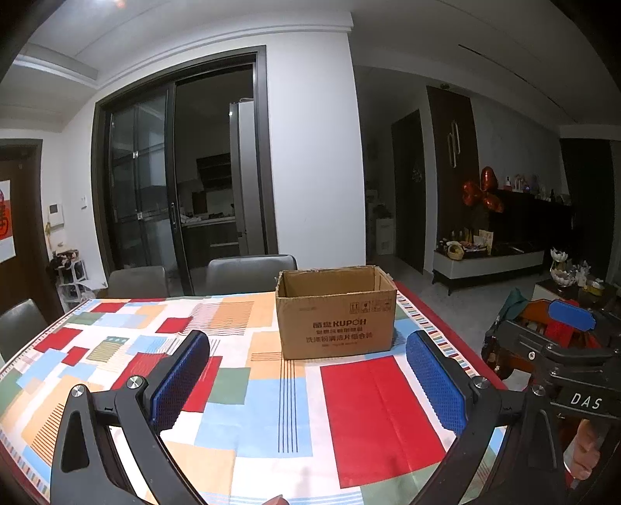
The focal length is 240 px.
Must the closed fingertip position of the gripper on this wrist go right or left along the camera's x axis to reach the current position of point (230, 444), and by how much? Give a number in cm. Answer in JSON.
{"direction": "left", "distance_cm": 11.6}

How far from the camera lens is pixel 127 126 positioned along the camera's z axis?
129.7 cm

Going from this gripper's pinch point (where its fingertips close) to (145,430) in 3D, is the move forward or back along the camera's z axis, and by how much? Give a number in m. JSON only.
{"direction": "back", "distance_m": 0.085}

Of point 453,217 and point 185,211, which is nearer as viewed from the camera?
point 453,217

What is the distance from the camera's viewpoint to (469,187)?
211.8cm

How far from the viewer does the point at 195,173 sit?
129.76 inches

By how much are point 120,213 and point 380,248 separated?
11.510 feet

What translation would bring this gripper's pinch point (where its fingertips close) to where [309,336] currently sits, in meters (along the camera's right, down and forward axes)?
(0.005, 0.106, 0.325)

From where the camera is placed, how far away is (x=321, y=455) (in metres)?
0.258

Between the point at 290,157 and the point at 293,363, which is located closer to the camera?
the point at 293,363

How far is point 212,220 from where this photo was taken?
334.0 cm

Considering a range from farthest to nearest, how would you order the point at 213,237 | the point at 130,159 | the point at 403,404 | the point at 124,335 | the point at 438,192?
the point at 213,237
the point at 438,192
the point at 130,159
the point at 124,335
the point at 403,404

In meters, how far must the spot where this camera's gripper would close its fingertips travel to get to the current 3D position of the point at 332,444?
0.272

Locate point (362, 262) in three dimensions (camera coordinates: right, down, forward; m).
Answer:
(0.382, -0.016, 1.643)

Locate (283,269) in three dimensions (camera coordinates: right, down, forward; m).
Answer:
(-0.092, 0.019, 0.898)

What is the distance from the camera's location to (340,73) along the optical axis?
1235mm

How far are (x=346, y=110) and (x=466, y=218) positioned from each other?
194.8 cm

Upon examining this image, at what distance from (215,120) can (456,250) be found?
12.220ft

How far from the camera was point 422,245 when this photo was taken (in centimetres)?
281.1

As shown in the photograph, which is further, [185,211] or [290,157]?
[185,211]

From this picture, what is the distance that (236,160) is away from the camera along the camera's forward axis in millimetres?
1627

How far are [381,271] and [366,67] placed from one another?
2.509 metres

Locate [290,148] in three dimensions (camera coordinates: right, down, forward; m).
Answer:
(-0.111, -0.734, 1.389)

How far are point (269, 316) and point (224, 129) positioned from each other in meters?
3.486

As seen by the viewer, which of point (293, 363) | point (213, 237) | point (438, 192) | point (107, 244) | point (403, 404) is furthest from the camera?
point (213, 237)

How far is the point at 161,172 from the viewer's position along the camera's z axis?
57.32 inches

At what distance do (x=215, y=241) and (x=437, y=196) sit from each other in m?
3.096
